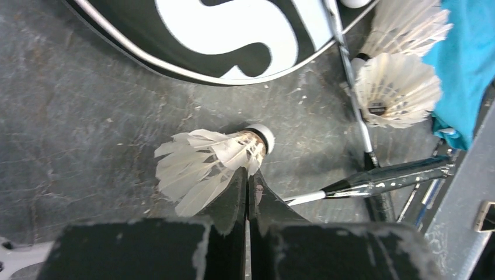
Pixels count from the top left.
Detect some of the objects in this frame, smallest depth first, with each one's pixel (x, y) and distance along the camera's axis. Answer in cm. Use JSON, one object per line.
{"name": "white feather shuttlecock", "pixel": [197, 167], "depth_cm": 15.4}
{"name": "white feather shuttlecock", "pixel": [405, 27], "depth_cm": 21.1}
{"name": "white feather shuttlecock", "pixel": [397, 90], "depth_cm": 21.9}
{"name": "blue cloth", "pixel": [464, 62], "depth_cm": 32.8}

